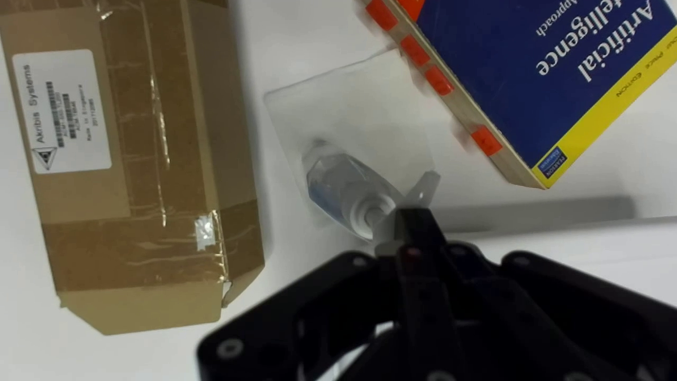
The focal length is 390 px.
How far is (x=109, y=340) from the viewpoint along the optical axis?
0.329 metres

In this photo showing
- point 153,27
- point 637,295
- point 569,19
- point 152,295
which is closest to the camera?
point 637,295

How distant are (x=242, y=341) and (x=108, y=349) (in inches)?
12.46

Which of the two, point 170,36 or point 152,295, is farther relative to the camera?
point 152,295

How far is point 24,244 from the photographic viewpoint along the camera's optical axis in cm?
30.6

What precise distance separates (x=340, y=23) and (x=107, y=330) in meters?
0.299

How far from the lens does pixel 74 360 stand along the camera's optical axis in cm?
32.7

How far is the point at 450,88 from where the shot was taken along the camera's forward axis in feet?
1.016

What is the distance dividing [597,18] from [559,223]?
18.4 cm

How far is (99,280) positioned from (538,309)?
28.4cm

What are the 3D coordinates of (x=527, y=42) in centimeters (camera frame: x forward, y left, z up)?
(30.7, -14.7, 11.8)

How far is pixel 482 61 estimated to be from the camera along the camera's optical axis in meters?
0.302

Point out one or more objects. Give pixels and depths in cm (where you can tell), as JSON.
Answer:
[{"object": "nozzle", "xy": [426, 186]}, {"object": "bottle", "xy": [349, 187]}, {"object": "thin pale square sheet", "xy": [365, 100], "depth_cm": 33.3}]

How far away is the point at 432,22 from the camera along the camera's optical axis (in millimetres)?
290

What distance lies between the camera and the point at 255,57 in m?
0.314

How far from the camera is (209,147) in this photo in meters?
0.259

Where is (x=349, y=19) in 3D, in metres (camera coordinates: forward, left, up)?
(0.321, -0.007, 0.142)

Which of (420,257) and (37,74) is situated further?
(37,74)
